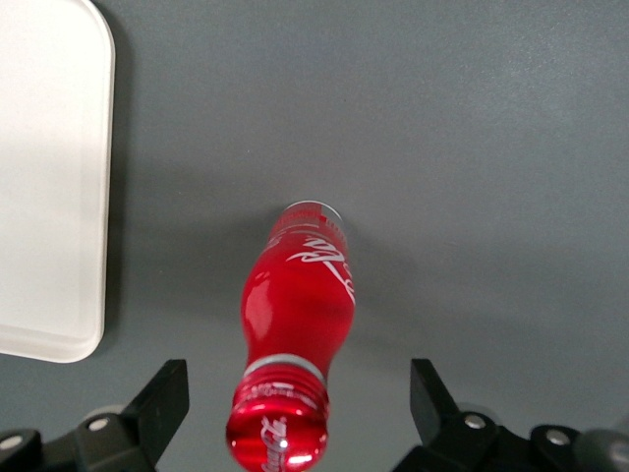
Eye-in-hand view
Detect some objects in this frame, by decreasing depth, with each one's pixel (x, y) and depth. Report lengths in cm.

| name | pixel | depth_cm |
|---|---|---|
| white plastic tray | [57, 56] | 24.2 |
| red Coca-Cola bottle | [298, 299] | 14.5 |

